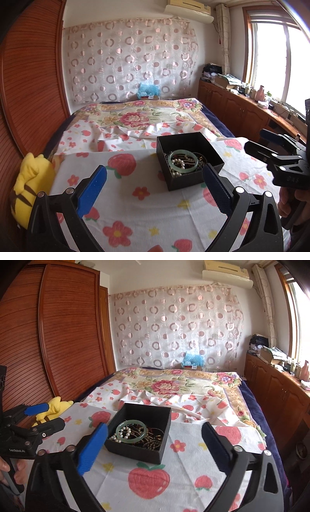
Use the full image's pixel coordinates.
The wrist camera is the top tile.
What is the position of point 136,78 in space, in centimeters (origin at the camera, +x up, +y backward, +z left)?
(90.0, -187.0, 30.3)

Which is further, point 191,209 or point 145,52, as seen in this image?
point 145,52

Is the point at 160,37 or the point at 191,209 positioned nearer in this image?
the point at 191,209

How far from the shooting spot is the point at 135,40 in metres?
1.485

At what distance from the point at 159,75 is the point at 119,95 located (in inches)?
30.77

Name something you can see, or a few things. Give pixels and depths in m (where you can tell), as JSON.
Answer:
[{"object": "pale green bangle", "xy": [175, 154]}, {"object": "floral blanket", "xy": [139, 114], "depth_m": 1.158}, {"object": "strawberry-print cloth", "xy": [135, 209], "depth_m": 0.196}, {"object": "yellow plush toy", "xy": [33, 191]}, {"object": "pearl string", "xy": [179, 164]}, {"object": "open black box", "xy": [193, 179], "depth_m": 0.225}]

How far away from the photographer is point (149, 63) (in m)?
1.755

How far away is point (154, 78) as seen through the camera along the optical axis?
1.935 meters

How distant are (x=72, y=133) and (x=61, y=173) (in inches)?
24.57

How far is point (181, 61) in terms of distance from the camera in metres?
1.779

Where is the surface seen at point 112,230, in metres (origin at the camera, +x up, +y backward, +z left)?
(-0.181, -0.152, 0.078)

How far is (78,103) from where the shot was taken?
1822 millimetres

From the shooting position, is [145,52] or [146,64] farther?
[146,64]

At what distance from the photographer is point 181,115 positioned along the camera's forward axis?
1170 millimetres

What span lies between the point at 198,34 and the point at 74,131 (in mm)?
2403

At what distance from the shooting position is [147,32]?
1433 mm

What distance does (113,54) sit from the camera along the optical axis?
5.037 ft

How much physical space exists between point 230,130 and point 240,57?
1.273 metres
